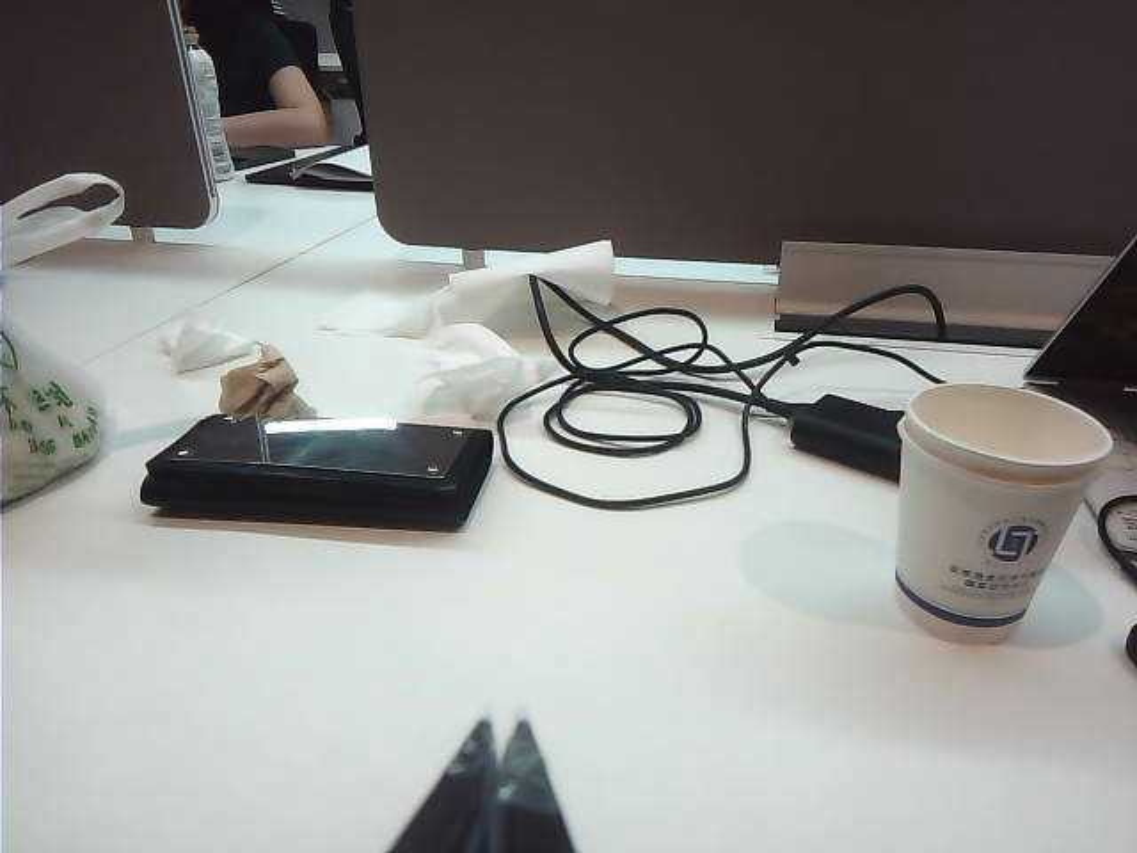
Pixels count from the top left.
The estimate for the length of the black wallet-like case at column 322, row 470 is one hundred eighty millimetres.
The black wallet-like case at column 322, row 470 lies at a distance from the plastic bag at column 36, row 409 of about one hundred seventy-three millimetres.
